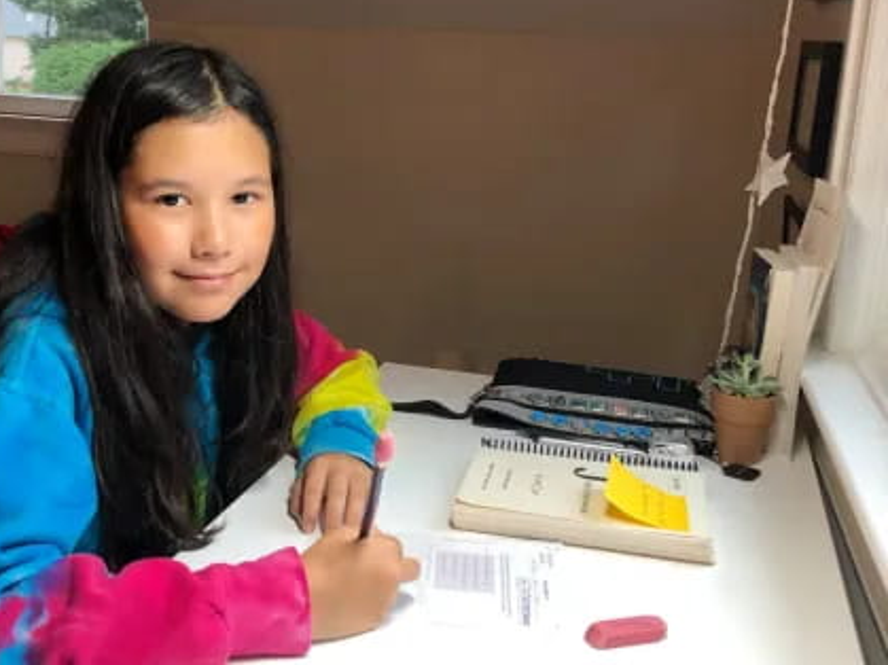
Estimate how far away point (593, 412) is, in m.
1.37
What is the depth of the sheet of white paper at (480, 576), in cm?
93.6
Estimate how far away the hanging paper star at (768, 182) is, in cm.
141.2
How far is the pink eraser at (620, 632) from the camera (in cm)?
86.2
